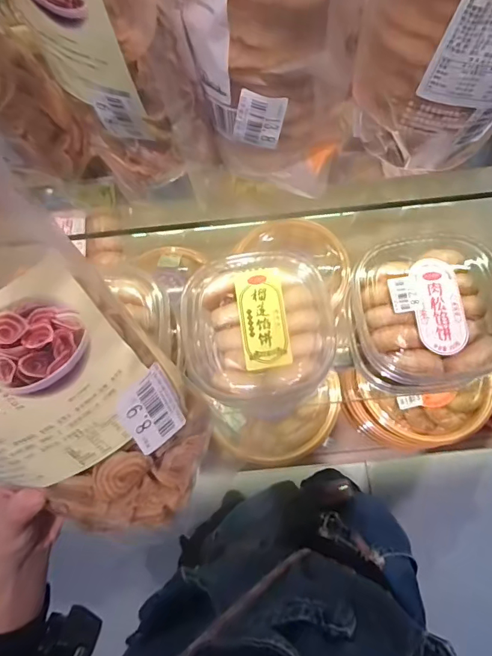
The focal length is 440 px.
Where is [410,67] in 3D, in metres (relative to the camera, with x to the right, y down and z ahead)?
(0.098, -0.155, 0.252)

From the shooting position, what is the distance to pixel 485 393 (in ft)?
2.354

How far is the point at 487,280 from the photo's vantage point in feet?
1.591

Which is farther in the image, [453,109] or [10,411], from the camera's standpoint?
[453,109]

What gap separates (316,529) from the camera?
48.7cm

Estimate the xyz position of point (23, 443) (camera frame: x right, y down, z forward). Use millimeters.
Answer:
(-108, 56, 219)

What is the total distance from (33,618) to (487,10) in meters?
0.497

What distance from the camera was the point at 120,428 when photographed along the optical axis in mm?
231

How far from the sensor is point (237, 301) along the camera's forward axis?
48.5 cm

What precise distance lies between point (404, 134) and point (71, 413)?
0.267m

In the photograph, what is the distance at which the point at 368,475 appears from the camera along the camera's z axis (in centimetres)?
140.9

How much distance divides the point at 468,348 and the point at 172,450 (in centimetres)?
34.2

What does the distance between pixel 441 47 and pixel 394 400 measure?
1.909 ft

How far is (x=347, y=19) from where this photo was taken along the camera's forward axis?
0.754 ft

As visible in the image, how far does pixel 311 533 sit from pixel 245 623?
7.27 inches

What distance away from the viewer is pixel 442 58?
234mm

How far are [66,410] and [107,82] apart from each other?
17.2cm

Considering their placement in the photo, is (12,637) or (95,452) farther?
(12,637)

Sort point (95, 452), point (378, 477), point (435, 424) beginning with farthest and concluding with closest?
point (378, 477), point (435, 424), point (95, 452)

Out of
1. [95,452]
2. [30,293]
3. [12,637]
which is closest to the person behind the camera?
[30,293]

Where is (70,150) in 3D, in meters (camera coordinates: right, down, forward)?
(-0.126, -0.127, 0.317)

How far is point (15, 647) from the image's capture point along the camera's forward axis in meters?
0.339

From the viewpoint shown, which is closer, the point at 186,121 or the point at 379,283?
the point at 186,121
